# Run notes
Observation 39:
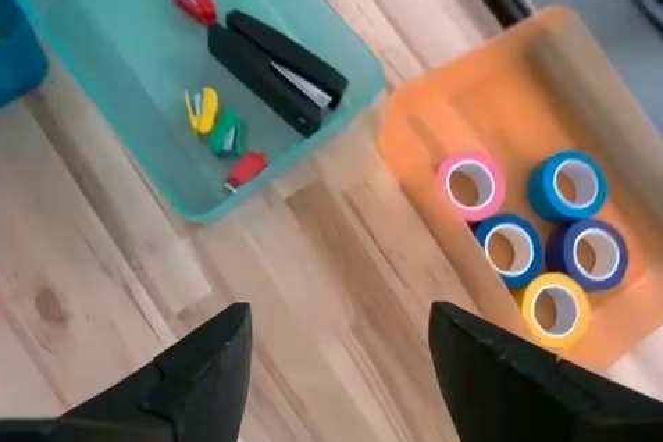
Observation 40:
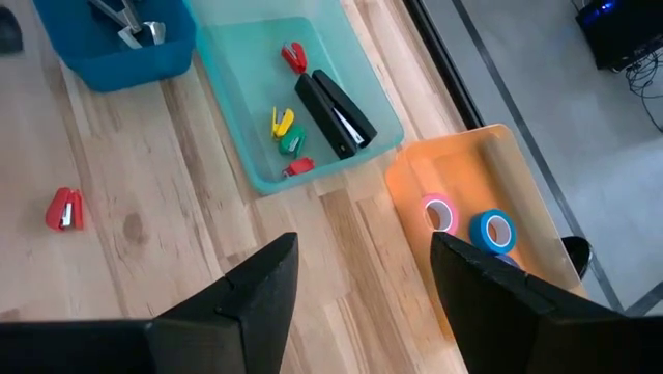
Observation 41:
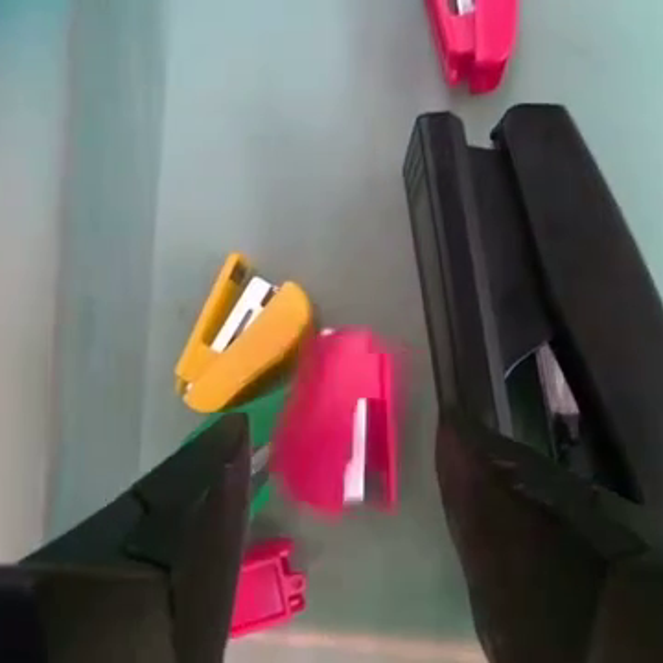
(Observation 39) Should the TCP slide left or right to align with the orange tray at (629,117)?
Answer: Right
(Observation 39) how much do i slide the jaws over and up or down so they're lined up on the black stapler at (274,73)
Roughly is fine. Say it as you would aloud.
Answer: Left by three centimetres, up by six centimetres
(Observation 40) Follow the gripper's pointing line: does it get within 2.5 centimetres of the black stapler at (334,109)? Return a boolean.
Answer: True
